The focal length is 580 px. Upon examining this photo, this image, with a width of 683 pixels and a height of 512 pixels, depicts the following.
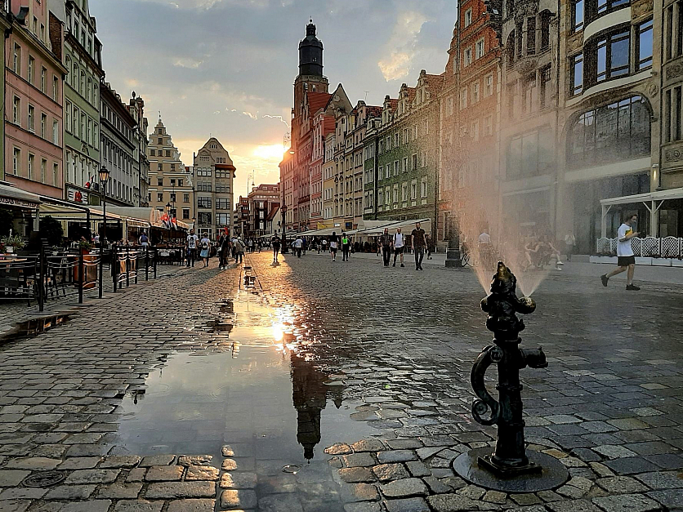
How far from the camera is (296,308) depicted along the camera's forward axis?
427 inches

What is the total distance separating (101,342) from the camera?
704cm

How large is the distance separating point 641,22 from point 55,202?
2664cm

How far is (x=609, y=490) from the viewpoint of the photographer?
2.94 metres

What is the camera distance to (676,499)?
284cm

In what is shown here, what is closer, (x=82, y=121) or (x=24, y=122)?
(x=24, y=122)

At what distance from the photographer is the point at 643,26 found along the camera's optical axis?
27.4 metres

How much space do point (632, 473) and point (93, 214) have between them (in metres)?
19.7

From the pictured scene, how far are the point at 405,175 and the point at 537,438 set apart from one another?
54.2m

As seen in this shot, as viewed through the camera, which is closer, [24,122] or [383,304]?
[383,304]

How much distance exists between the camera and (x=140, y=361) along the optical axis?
19.6ft

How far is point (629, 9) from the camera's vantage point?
91.8 feet

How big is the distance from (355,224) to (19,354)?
64323mm

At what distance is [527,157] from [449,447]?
1353 inches

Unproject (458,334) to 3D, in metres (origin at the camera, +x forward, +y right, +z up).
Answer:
(7.79, 1.58, -1.06)

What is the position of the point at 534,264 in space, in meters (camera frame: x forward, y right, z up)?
(23.13, 7.72, -0.33)

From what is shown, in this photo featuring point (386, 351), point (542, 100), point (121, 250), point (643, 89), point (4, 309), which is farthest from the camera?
point (542, 100)

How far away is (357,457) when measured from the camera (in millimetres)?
3376

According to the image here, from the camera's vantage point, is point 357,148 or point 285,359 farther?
point 357,148

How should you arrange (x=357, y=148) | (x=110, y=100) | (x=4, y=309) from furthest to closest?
(x=357, y=148)
(x=110, y=100)
(x=4, y=309)

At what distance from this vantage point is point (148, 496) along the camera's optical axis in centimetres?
285

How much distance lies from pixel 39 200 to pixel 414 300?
373 inches

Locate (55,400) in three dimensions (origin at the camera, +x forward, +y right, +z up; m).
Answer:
(4.53, -2.24, -1.13)
